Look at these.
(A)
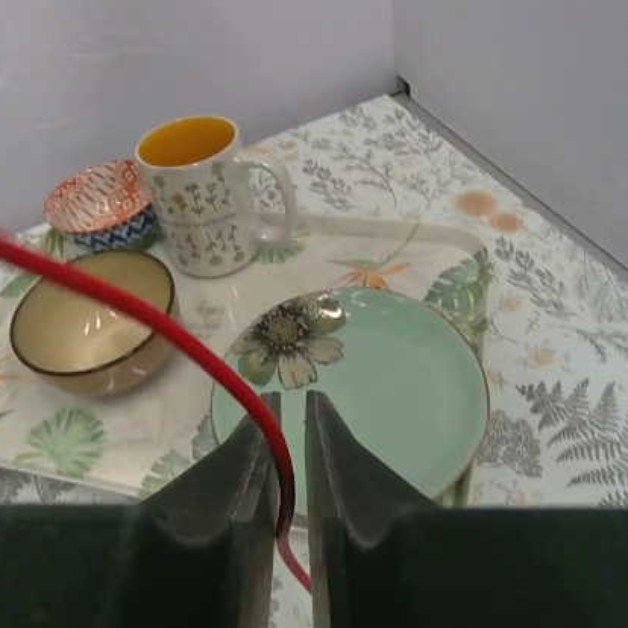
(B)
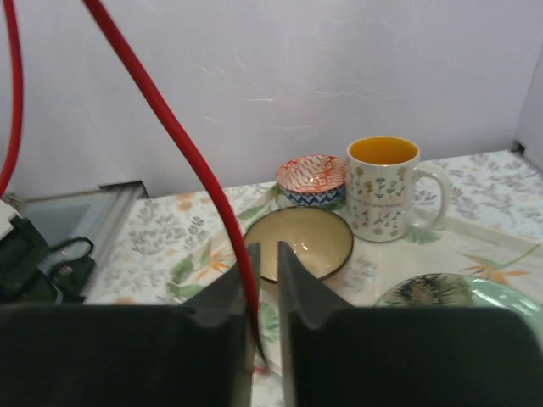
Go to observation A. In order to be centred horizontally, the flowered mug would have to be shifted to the right.
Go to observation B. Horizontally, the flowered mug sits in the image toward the right.
